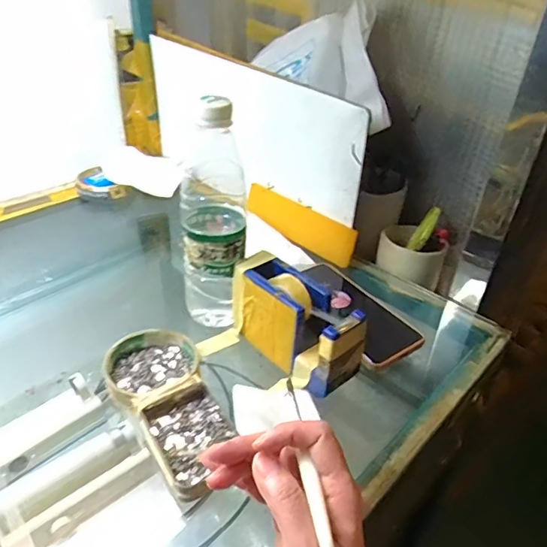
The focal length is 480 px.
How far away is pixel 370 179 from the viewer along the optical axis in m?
0.657

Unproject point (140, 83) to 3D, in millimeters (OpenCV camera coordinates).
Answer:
(-224, -318, 808)

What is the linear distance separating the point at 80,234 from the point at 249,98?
1.211 ft

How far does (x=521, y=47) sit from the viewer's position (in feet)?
1.544

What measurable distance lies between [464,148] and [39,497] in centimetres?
60.8

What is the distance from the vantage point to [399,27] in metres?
0.618

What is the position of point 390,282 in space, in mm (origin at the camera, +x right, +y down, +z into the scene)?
(146, 12, 601)

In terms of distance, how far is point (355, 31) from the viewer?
59.8 centimetres

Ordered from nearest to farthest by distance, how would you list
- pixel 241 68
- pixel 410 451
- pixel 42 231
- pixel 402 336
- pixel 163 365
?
pixel 410 451
pixel 163 365
pixel 402 336
pixel 241 68
pixel 42 231

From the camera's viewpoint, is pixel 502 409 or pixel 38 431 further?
pixel 38 431

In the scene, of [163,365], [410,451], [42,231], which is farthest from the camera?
[42,231]

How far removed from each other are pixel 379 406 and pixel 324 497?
0.404 m

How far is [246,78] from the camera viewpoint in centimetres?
64.5

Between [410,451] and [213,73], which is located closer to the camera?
[410,451]

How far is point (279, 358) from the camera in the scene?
461 millimetres

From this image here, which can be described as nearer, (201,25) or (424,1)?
(424,1)

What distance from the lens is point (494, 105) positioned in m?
0.510

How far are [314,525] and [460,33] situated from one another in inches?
20.96

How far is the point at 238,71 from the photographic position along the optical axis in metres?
0.651

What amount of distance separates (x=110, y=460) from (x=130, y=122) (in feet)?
1.899

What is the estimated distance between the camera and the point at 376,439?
65.0 cm

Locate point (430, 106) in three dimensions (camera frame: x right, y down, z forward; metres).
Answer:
(0.200, -0.214, 0.616)

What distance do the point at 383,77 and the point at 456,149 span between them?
15.4 cm
